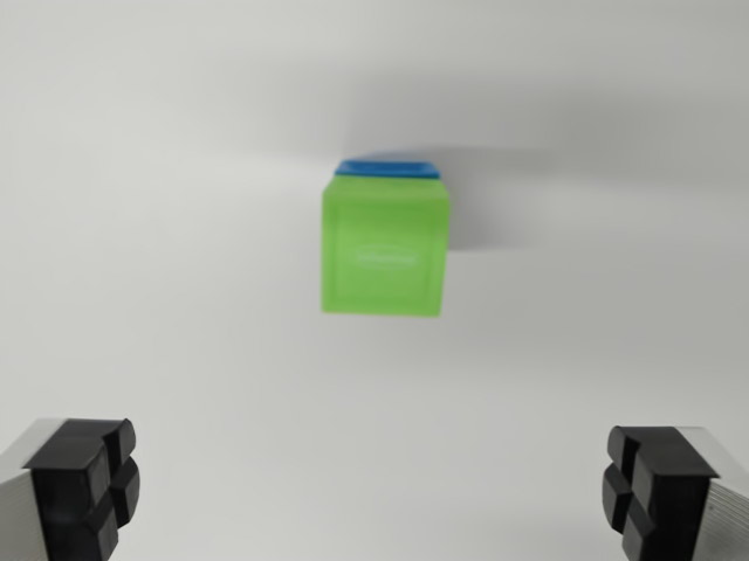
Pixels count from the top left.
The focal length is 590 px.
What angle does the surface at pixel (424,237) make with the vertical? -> ~87°.
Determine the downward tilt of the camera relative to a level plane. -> ~73°.
